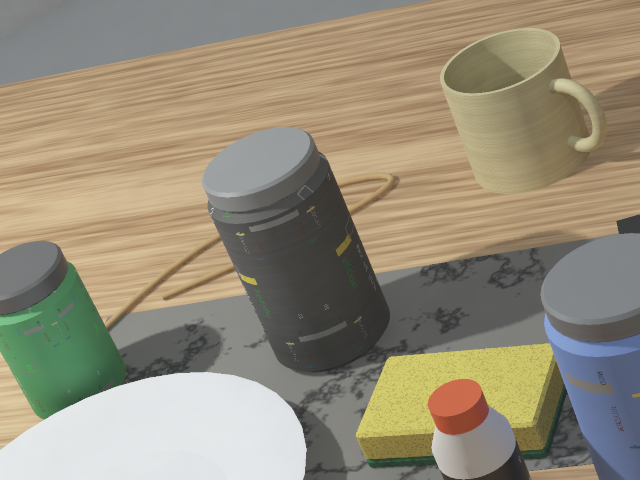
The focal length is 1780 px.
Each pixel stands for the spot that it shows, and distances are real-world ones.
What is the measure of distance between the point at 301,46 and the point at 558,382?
62.6cm

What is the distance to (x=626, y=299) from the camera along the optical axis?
88.3cm

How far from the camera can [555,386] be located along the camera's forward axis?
1.046 m

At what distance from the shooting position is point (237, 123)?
4.979ft

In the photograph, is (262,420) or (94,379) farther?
(94,379)

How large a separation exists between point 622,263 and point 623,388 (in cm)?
6.4

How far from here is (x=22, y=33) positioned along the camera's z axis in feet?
14.097

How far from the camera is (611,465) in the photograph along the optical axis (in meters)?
0.934

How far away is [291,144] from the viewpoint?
1126 millimetres

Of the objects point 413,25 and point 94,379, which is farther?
point 413,25

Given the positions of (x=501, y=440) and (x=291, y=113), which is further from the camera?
(x=291, y=113)

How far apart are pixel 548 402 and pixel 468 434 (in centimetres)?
11.0

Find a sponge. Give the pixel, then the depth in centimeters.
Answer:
(502, 380), 105.1 centimeters

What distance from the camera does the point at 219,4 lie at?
4014 mm

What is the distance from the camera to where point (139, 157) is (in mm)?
1530

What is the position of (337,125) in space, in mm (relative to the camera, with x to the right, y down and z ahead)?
(14, -93, 1450)

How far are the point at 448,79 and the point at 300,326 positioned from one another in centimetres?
24.1

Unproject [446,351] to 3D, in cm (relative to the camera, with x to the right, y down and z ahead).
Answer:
(8.1, 7.2, 114.2)
